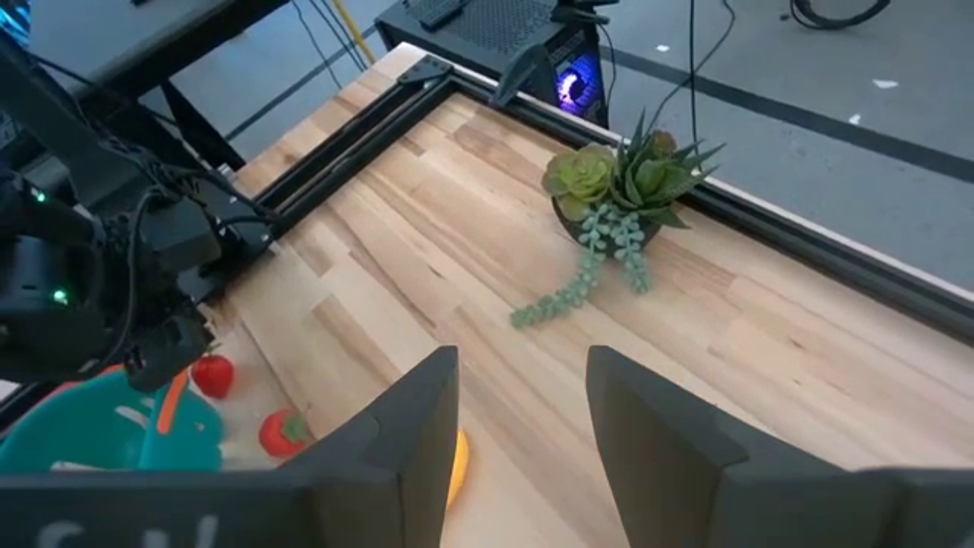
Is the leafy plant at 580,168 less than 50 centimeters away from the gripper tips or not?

yes

